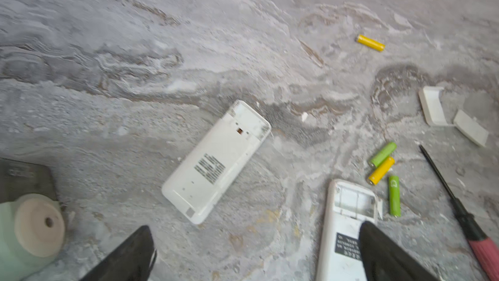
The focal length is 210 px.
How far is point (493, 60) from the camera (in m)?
0.351
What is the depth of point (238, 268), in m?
0.207
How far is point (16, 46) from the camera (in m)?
0.251
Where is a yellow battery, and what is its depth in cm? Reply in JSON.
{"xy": [381, 170], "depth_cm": 25.0}
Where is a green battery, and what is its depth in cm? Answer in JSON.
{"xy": [385, 152], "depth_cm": 25.8}
